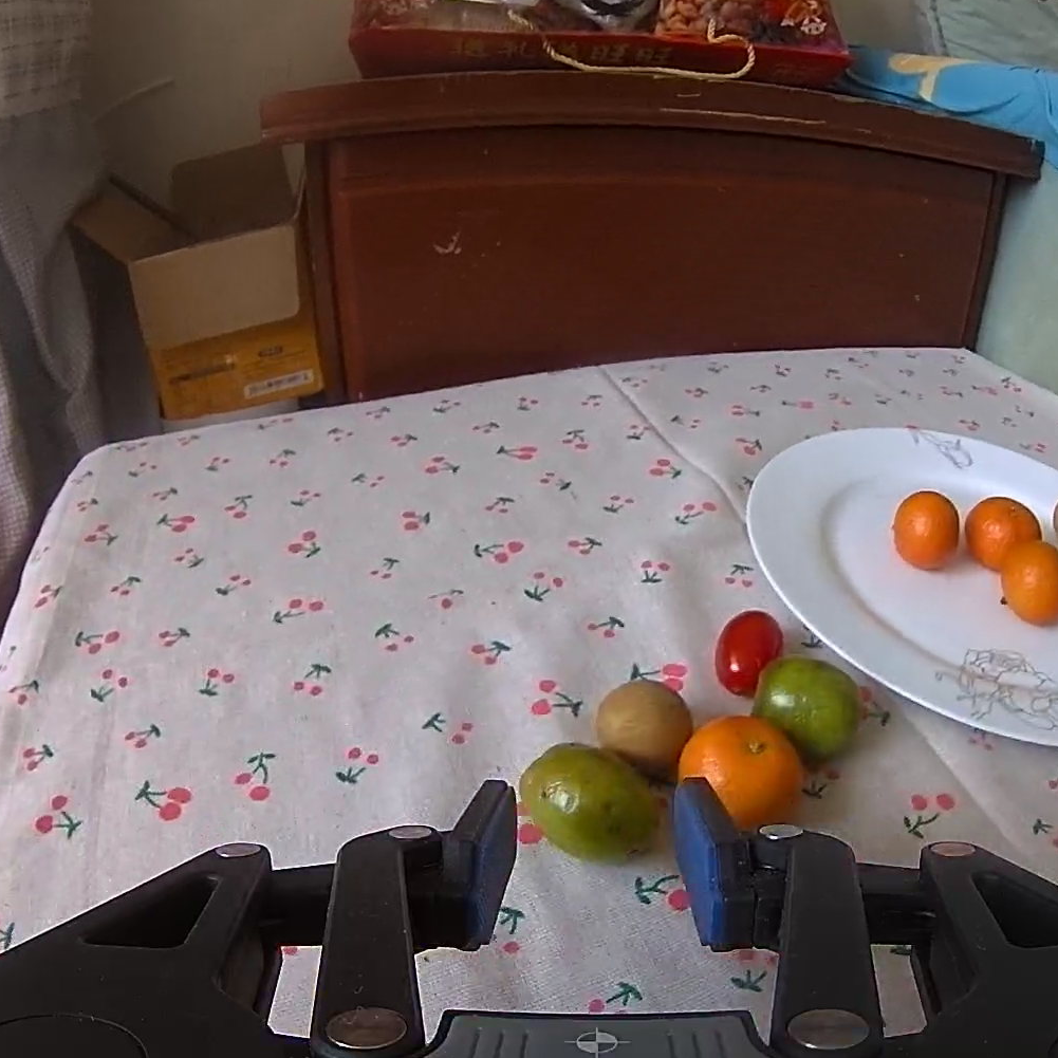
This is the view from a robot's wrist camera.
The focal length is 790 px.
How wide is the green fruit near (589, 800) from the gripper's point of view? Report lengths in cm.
3 cm

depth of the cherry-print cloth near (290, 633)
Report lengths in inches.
Estimated at 10 in.

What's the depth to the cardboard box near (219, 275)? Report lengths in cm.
Depth: 46 cm.

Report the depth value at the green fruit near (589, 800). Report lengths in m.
About 0.19 m.

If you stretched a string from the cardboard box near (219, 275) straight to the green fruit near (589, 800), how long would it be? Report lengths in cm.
~46 cm

